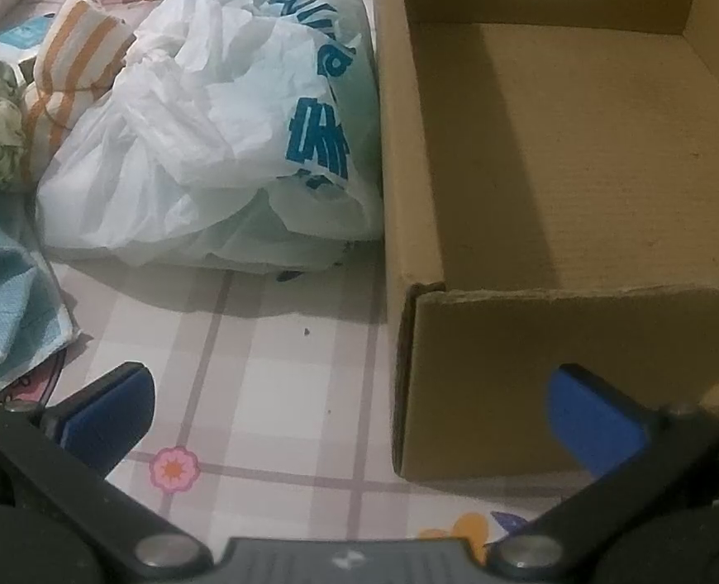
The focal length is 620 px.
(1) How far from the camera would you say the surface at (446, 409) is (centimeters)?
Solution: around 18.0 centimeters
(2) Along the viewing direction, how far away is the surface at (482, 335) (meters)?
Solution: around 0.152 meters
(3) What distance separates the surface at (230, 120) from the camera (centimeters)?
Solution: around 23.4 centimeters
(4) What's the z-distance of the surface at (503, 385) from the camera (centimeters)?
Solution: around 17.0 centimeters
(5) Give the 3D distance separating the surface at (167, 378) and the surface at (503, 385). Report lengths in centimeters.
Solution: around 16.2 centimeters
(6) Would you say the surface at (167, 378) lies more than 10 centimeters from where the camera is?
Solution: yes
